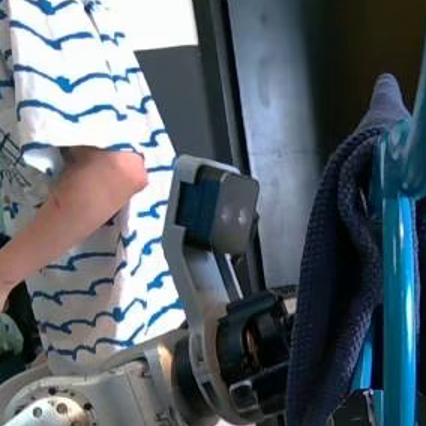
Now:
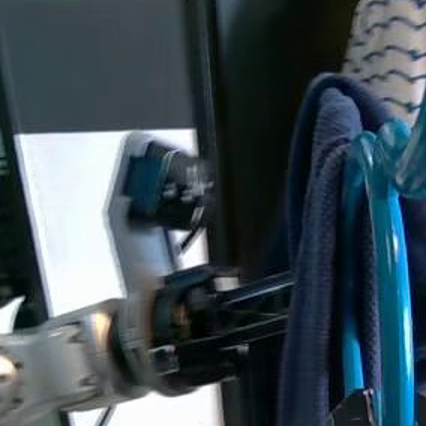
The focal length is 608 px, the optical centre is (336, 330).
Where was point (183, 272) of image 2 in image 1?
moved
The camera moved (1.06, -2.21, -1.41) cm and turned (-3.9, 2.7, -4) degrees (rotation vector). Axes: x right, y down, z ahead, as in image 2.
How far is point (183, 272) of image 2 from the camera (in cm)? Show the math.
Same point in image 1: it moved, so can't triangulate
Depth ≈ 32.0 cm
